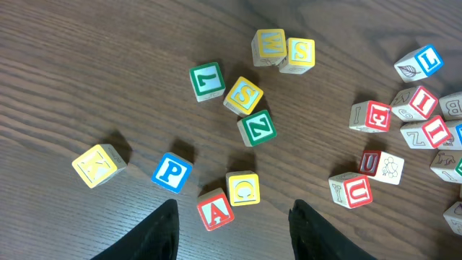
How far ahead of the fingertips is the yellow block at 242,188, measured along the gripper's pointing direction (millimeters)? 113 millimeters
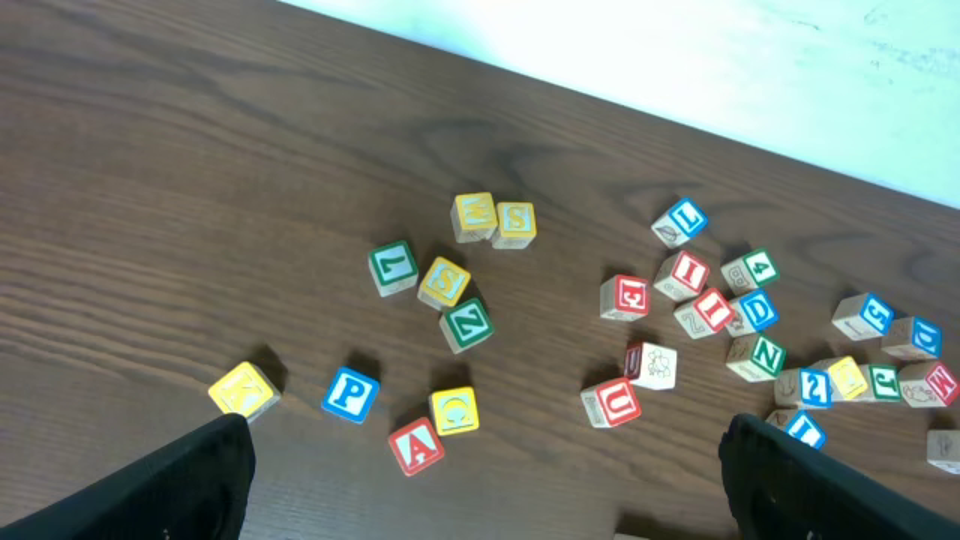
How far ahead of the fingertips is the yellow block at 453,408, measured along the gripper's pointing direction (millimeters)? 194 millimeters
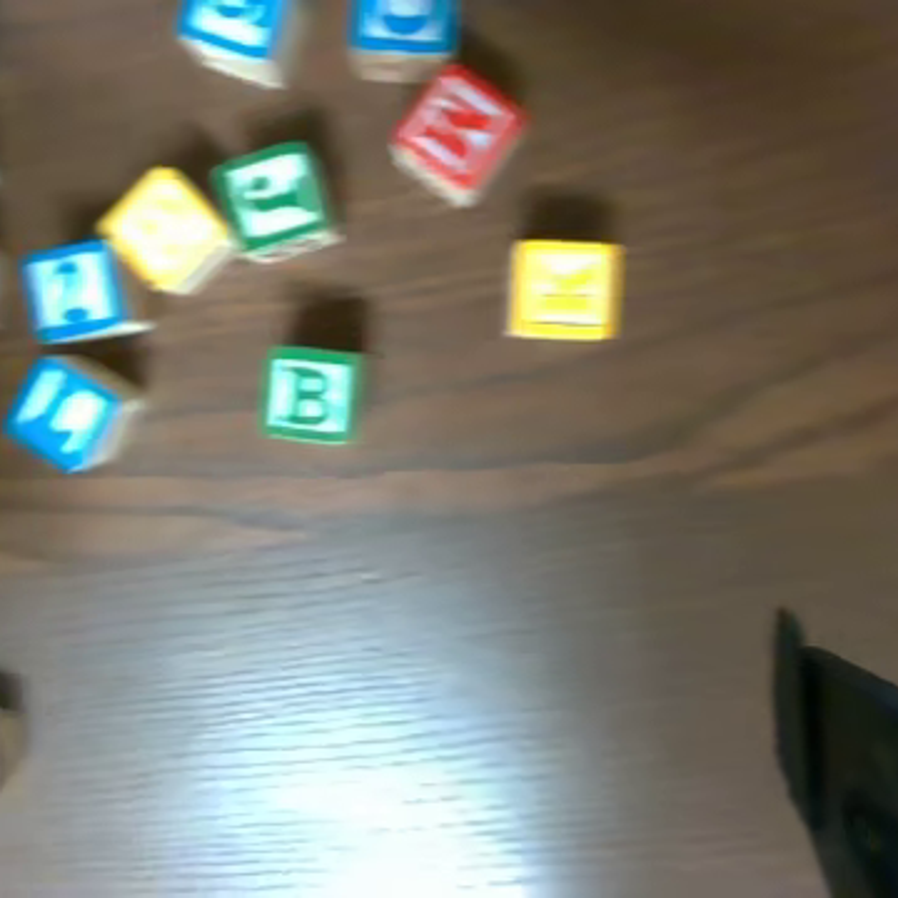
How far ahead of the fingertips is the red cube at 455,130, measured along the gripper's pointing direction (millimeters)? 202 millimeters
